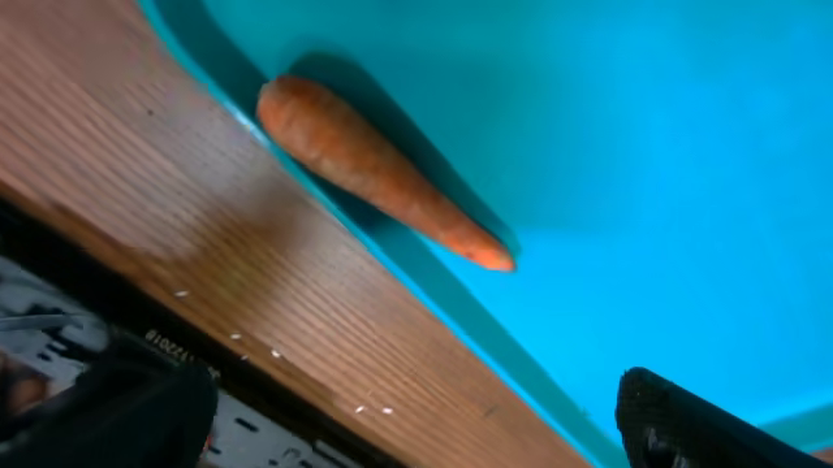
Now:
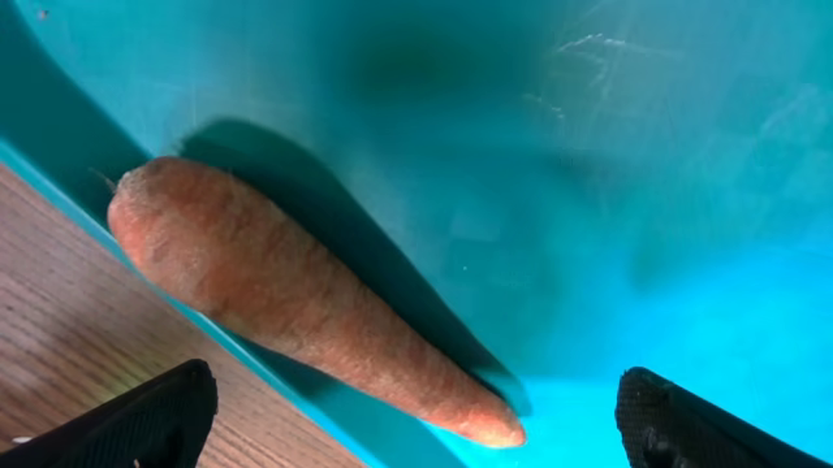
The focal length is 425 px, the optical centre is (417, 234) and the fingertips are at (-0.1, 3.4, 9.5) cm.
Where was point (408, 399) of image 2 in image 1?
[430, 224]
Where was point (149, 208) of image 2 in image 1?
[281, 99]
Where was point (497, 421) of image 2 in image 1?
[493, 248]
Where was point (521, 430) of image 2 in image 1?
[512, 261]
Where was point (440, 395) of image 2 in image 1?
[453, 223]
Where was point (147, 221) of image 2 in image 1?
[281, 106]
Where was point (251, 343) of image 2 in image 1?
[331, 186]
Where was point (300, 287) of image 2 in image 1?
[363, 145]
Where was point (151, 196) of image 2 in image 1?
[282, 93]
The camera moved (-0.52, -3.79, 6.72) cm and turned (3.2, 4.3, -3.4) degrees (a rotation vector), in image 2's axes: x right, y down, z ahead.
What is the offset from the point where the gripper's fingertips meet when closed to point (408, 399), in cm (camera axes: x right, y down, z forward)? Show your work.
Match in image 1: (430, 224)
Lens distortion: small
With the camera's turn undone = (430, 224) rotated by (-3.2, -4.3, 3.4) degrees = (398, 248)
Parallax in y = 248 − 399 = -151 px
Pixels from centre = 248 − 234 = 14 px
Depth = (focal length × move down − pixels from centre × move ahead) ÷ parallax = (425 × (-3.79) − 14 × 6.72) ÷ (-151) = (-1610.75 − 94.08) ÷ (-151) = -1704.83 ÷ (-151) = 11.3 cm
Right of the camera = (x − centre x) × depth ÷ focal length = (408 − 417) × 11.3 ÷ 425 = -0.2 cm
Down from the camera = (y − centre y) × depth ÷ focal length = (399 − 234) × 11.3 ÷ 425 = 4.4 cm
Offset = (right, down, depth) − fingertips = (-0.2, 4.4, 11.3) − (-0.1, 3.4, 9.5) = (-0.1, 1.0, 1.8) cm
Between the fingers? maybe
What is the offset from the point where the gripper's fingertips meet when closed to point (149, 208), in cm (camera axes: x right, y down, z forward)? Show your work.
Match in image 1: (281, 99)
Lens distortion: small
With the camera's turn undone = (281, 99) rotated by (-3.2, -4.3, 3.4) degrees = (255, 113)
Parallax in x = 255 − 149 = 106 px
Pixels from centre = 255 − 417 = -162 px
Depth = (focal length × move right − pixels from centre × move ahead) ÷ parallax = (425 × (-0.52) − (-162) × 6.72) ÷ 106 = (-221 − (-1088.64)) ÷ 106 = 867.64 ÷ 106 = 8.2 cm
Right of the camera = (x − centre x) × depth ÷ focal length = (149 − 417) × 8.2 ÷ 425 = -5.2 cm
Down from the camera = (y − centre y) × depth ÷ focal length = (208 − 234) × 8.2 ÷ 425 = -0.5 cm
Offset = (right, down, depth) − fingertips = (-5.2, -0.5, 8.2) − (-0.1, 3.4, 9.5) = (-5.1, -3.9, -1.3) cm
Between the fingers? no
